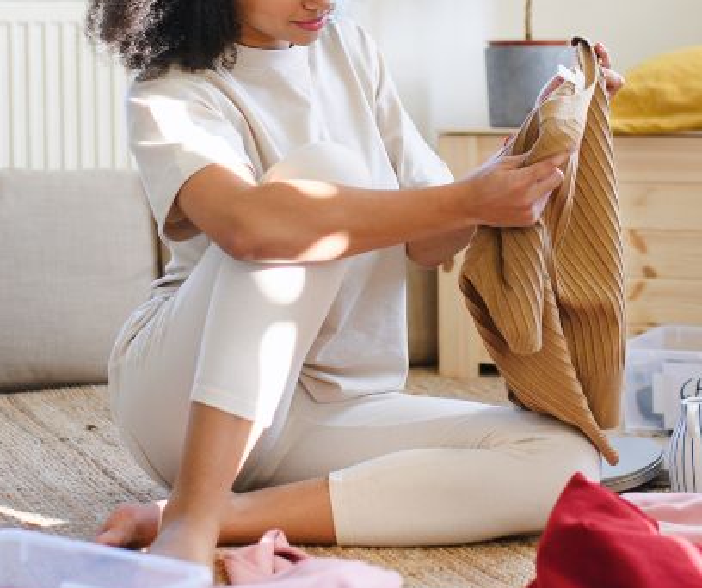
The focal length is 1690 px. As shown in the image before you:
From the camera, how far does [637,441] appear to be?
2.52 meters

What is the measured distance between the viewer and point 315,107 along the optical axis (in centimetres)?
218

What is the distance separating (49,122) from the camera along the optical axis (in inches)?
140

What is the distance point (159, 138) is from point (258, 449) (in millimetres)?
421

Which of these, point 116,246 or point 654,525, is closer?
point 654,525

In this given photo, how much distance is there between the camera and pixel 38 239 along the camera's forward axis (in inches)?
131

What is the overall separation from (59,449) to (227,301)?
3.15 feet

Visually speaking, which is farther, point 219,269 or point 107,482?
point 107,482

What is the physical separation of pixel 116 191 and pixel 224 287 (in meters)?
1.57

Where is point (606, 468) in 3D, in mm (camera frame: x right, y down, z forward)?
(345, 235, 2290)

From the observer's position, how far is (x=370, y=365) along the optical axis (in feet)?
7.14

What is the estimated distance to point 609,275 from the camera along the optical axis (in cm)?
208

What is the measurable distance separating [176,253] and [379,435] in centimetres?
35

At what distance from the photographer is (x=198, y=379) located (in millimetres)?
1905

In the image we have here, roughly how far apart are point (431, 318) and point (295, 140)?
1.52m

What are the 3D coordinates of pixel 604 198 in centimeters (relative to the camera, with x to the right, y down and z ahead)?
(32, -12, 210)

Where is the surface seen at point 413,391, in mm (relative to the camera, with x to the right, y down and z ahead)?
(122, 186, 3275)

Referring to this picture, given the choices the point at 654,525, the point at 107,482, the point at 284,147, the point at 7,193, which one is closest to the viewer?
the point at 654,525

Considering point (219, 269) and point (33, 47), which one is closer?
point (219, 269)

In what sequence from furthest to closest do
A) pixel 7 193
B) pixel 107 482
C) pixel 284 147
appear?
pixel 7 193
pixel 107 482
pixel 284 147

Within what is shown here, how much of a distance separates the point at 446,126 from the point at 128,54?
163 centimetres

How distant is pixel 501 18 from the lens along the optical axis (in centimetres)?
368

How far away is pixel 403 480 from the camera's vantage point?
207 centimetres
